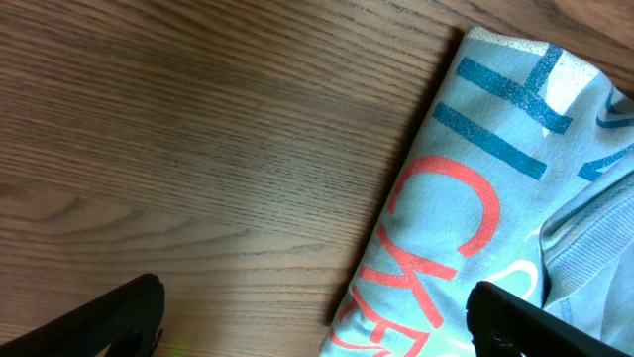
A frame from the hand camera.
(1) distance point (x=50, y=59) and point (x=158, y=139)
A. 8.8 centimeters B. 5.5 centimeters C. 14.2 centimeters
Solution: B.
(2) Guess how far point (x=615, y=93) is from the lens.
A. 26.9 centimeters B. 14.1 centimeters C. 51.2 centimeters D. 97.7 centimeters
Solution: B.
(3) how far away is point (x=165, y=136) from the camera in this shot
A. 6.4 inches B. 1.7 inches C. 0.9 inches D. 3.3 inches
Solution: A.
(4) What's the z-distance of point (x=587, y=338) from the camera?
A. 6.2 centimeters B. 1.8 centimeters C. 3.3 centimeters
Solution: A.
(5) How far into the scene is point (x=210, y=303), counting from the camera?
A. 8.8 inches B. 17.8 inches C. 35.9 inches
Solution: A.
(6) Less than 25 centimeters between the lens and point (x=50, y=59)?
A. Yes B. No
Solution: A.
